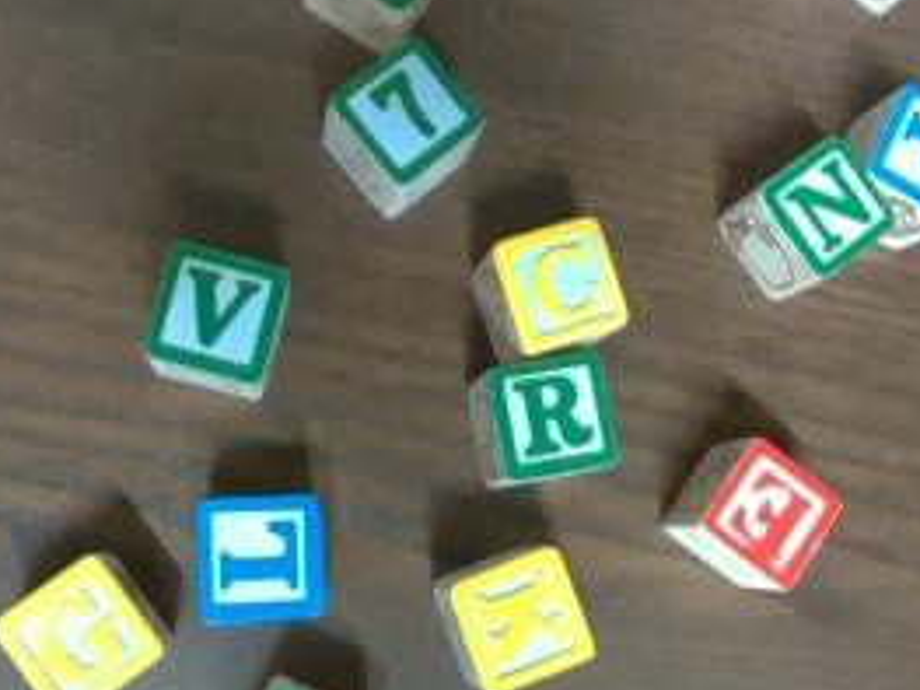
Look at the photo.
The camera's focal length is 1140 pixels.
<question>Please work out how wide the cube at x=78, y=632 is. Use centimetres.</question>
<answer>3.3 centimetres.</answer>
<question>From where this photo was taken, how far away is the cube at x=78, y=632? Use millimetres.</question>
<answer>271 millimetres.</answer>
